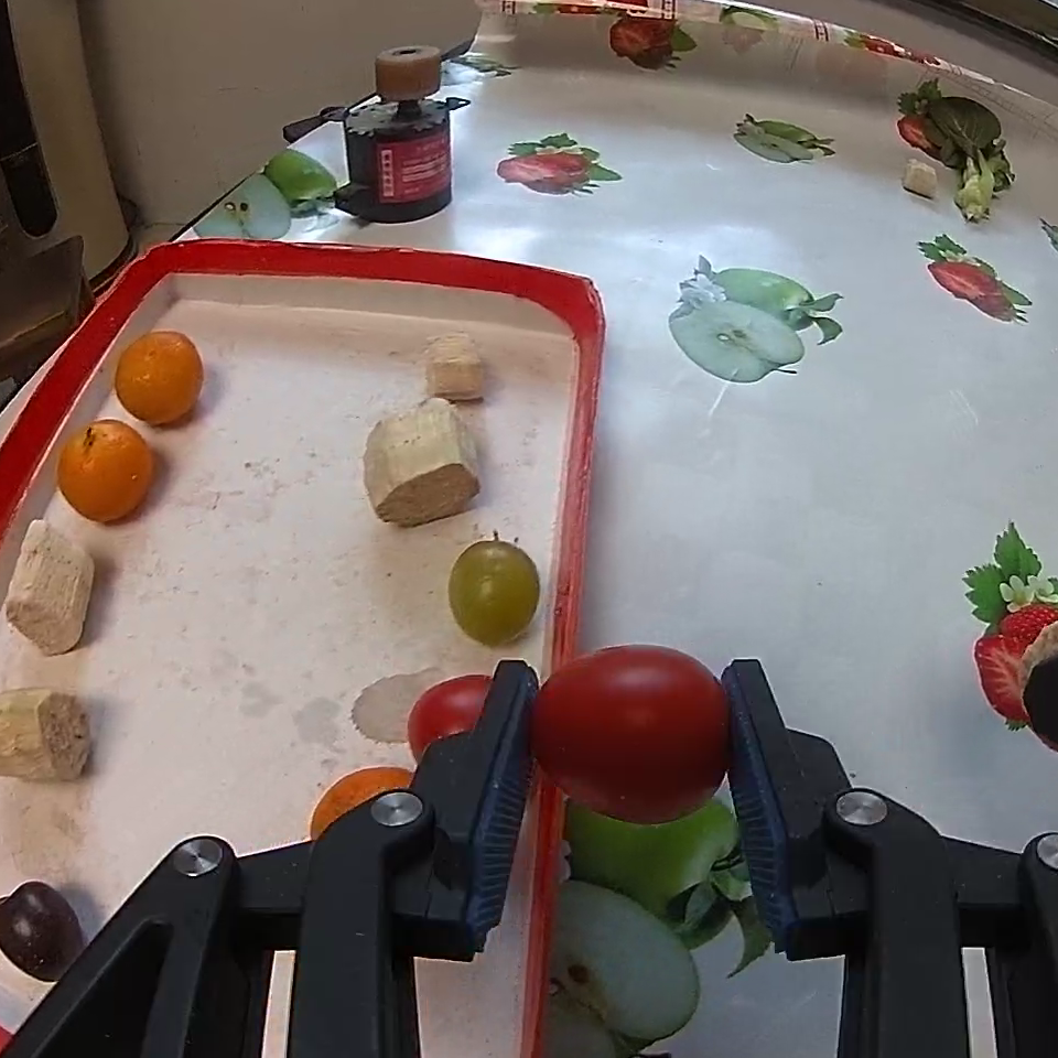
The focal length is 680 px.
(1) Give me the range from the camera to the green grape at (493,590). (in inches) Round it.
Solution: Measured from the camera, the green grape at (493,590) is 7in away.
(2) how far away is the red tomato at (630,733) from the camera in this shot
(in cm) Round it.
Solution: Looking through the camera, the red tomato at (630,733) is about 10cm away.
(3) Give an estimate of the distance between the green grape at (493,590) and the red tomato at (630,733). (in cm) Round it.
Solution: The red tomato at (630,733) lies at a distance from the green grape at (493,590) of about 9cm.
